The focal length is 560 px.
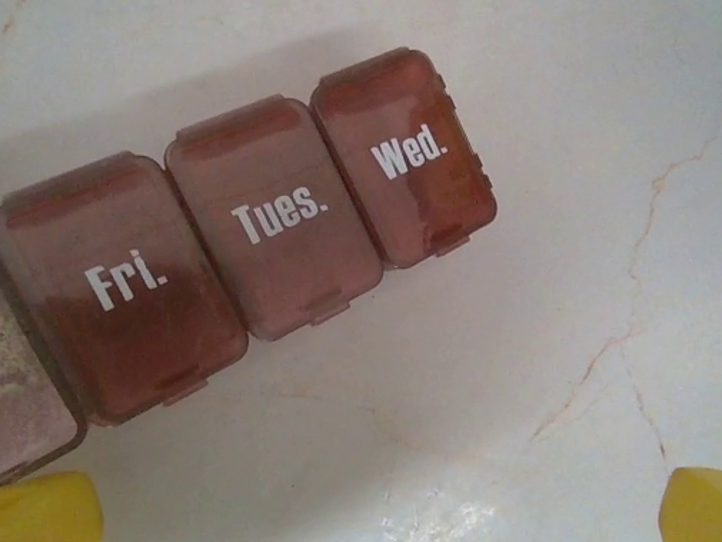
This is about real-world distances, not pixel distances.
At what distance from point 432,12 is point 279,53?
42mm

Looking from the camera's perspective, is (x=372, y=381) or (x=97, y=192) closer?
(x=97, y=192)

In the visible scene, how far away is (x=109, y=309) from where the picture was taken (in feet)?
0.294

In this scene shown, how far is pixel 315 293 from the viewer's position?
10.2cm

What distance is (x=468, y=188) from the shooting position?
11.4 centimetres

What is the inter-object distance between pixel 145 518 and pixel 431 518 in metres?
0.062

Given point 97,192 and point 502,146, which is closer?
point 97,192

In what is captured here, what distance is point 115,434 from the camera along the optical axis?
108mm

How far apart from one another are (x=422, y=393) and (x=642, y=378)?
6.8cm

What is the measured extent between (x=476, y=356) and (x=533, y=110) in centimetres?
6.7

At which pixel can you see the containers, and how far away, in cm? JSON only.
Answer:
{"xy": [240, 255], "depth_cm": 9.8}

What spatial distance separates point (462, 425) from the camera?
0.133 meters

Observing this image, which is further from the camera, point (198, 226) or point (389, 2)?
point (389, 2)

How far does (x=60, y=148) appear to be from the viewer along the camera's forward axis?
110 millimetres

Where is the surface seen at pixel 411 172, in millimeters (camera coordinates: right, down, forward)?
(10, -19, 110)

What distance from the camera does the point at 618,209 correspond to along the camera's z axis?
15.6cm

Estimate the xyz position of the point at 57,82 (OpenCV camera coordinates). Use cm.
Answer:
(-5.9, -3.7, 11.1)

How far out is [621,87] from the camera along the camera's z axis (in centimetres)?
16.1
